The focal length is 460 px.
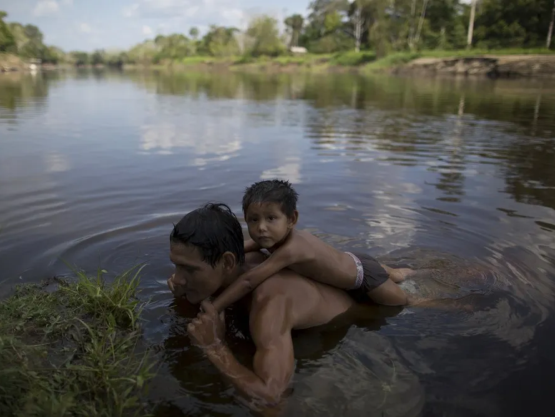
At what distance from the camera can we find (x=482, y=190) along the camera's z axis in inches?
264

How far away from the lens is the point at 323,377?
2.84 metres

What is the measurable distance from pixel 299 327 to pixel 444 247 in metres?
2.37

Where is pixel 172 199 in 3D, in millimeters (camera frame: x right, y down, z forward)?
(-1453, -121, 6260)

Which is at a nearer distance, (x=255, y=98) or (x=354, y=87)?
(x=255, y=98)

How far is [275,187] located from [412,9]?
66.3 m

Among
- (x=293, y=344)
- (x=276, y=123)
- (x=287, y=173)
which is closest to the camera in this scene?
(x=293, y=344)

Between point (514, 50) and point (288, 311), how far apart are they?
4872 centimetres

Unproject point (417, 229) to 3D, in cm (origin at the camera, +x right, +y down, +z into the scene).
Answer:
(163, 24, 535)

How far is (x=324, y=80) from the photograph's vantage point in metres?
38.7

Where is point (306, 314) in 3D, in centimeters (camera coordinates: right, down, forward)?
(20, 72, 312)

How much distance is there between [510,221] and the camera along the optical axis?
217 inches

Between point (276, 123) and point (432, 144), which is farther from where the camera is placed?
point (276, 123)

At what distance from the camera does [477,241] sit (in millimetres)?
4981

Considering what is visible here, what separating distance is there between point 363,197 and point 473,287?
2623mm

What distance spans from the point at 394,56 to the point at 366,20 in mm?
23914

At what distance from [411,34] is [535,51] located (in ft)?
74.1

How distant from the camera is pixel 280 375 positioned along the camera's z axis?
2.59 meters

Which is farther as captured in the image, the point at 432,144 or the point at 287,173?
the point at 432,144

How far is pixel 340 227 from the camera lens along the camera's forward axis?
540cm

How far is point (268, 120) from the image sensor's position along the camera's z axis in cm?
1387

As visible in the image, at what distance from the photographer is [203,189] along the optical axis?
22.1ft

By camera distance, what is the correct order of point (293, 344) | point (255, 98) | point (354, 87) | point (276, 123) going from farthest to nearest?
point (354, 87)
point (255, 98)
point (276, 123)
point (293, 344)
